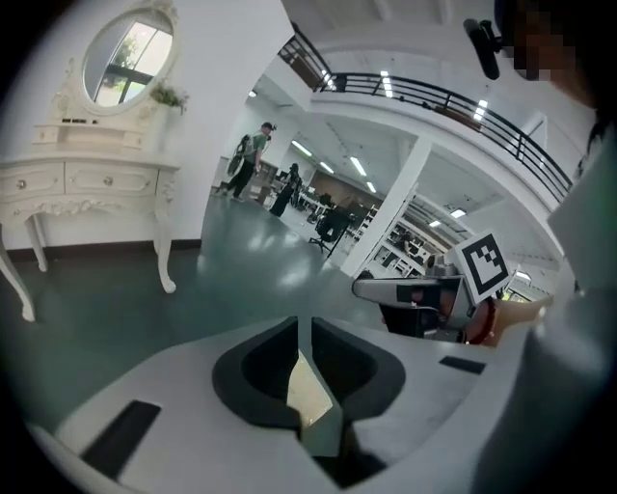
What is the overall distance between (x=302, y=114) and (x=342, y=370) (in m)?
4.142

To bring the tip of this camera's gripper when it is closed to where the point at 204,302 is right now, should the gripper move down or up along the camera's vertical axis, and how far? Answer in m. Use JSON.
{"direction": "down", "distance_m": 0.293}

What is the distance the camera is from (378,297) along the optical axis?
156 mm

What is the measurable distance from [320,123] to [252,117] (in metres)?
1.589

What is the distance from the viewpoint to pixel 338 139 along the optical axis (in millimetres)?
3365

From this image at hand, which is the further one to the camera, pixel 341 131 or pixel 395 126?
pixel 341 131

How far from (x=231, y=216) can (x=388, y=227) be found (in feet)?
7.669

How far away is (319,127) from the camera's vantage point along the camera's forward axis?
10.318 feet

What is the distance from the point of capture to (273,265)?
1.525 meters

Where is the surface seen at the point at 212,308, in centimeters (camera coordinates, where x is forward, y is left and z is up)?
(78.0, 58.8, -37.8)

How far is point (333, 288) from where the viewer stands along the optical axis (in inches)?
65.20

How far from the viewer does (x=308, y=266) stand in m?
1.854

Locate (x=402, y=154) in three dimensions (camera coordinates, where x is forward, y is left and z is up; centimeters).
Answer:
(237.6, -194.4, 189.5)

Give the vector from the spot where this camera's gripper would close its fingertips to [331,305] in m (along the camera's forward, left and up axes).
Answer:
(1.250, -0.226, -0.511)

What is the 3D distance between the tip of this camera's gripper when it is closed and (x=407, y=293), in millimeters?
106

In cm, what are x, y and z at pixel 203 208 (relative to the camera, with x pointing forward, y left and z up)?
(100.3, 82.0, 30.9)

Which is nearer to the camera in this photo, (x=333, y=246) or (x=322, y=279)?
(x=322, y=279)

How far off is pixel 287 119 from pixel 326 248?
3582 millimetres

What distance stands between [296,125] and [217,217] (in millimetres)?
3614

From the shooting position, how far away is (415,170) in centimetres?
158.8

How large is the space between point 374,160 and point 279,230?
10.655 feet

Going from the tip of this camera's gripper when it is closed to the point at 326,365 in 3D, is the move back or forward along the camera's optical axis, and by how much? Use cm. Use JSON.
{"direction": "back", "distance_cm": 2.7}

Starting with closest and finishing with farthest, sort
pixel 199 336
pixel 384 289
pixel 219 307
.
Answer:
pixel 384 289
pixel 199 336
pixel 219 307

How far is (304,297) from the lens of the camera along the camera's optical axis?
1296mm

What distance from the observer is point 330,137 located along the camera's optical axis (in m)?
3.479

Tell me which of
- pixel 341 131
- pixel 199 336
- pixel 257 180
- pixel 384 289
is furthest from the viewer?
pixel 257 180

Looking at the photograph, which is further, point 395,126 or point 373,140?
point 373,140
